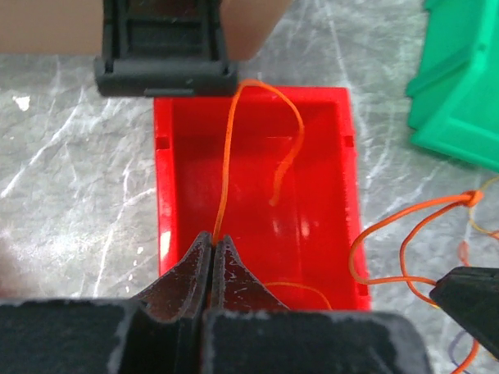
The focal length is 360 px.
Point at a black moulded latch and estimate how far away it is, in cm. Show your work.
Position in the image: (168, 49)
Opposite edges: (102, 48), (226, 48)
Apparent size = 226 - 102 = 124 px
Actual size: about 4.7 cm
Depth = focal length * actual size / apparent size = 360 * 4.7 / 124 = 13.6 cm
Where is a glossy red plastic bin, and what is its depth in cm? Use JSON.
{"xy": [165, 164], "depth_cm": 19.2}
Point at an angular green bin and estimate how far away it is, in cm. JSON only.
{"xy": [492, 98], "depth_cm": 33.4}
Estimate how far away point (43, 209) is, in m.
0.250
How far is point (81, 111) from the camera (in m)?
0.261
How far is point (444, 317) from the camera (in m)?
0.304
